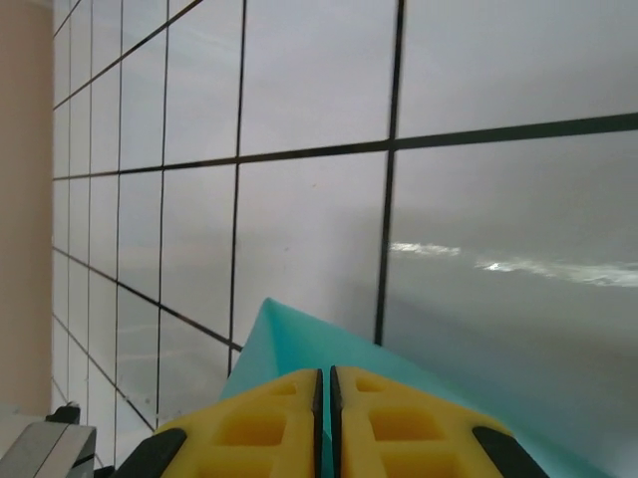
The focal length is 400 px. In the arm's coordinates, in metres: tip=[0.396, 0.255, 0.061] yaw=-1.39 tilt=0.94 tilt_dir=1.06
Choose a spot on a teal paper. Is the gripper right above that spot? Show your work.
Teal paper: pixel (320, 343)
Going straight down, the gripper lands at: (436, 355)
Error right in the image: about -0.046 m
Error up in the image: about 0.000 m
Image right, in the arm's axes = (cos(yaw), sin(yaw)) = (cos(-1.39), sin(-1.39)) = (0.180, -0.984)
Image up, in the arm's axes = (-sin(yaw), cos(yaw)) = (0.984, 0.180)
Move = error right * image right + error up * image up = -0.046 * (0.180, -0.984) + 0.000 * (0.984, 0.180) = (-0.008, 0.045) m
Goal = tip + move = (0.396, 0.255) + (-0.008, 0.045) = (0.388, 0.300) m
Length of the move = sqrt((-0.008)^2 + 0.045^2) = 0.046 m
Lined up (within 0.02 m)? 0.046 >= 0.02, so no
